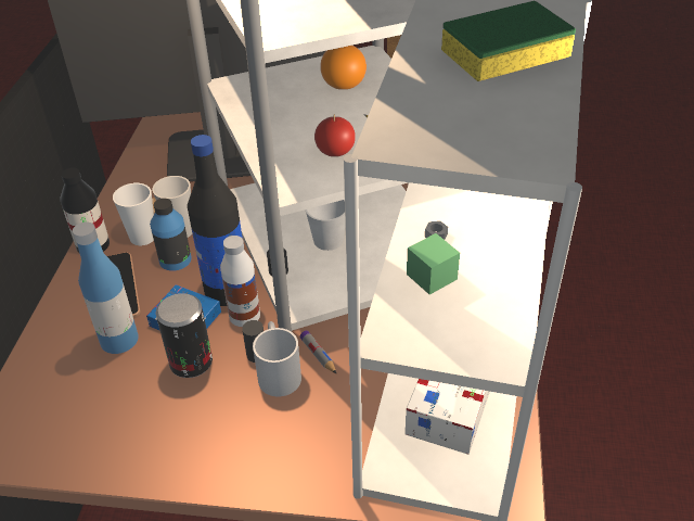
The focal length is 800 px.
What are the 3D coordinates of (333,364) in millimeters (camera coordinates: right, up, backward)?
(-20, -157, -1210)

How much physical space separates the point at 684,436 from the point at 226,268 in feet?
4.95

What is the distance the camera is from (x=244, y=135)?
1237mm

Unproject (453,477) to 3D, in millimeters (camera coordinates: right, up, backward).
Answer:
(141, -286, -1056)

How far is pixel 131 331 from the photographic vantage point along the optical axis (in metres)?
1.24

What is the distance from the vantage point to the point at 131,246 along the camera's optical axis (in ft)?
4.70

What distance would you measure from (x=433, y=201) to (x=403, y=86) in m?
0.31

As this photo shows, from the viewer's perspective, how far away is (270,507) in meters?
1.05

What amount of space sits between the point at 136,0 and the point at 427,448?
35.72 inches

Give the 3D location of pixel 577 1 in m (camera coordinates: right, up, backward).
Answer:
(0.260, 0.292, -0.901)

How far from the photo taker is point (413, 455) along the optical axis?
1.08 meters

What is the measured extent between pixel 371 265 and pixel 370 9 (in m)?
0.47

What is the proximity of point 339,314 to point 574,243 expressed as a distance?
1632mm

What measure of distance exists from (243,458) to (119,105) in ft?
2.51

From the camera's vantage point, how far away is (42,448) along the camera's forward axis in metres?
1.12

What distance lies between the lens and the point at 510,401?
114.4 centimetres

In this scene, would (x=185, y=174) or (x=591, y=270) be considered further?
(x=591, y=270)

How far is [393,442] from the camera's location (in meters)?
1.10

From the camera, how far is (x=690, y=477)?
80.91 inches
